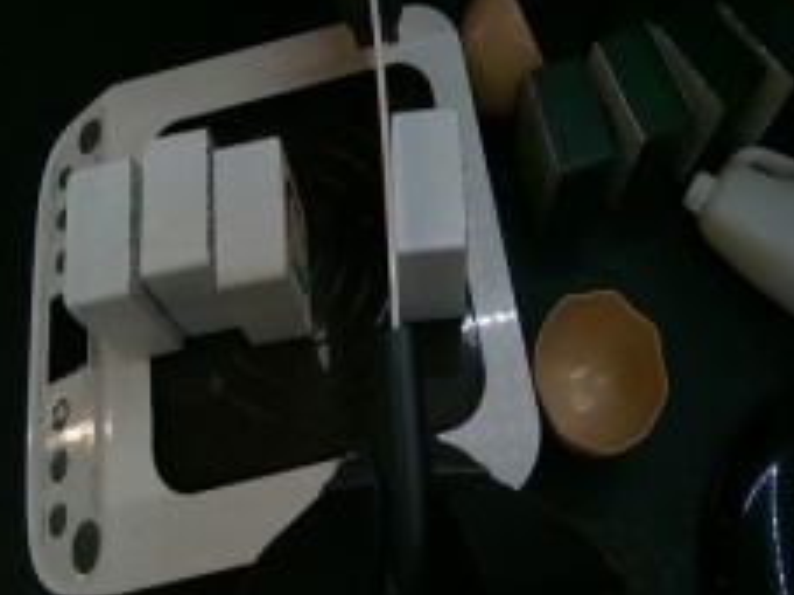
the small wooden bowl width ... 42 millimetres.
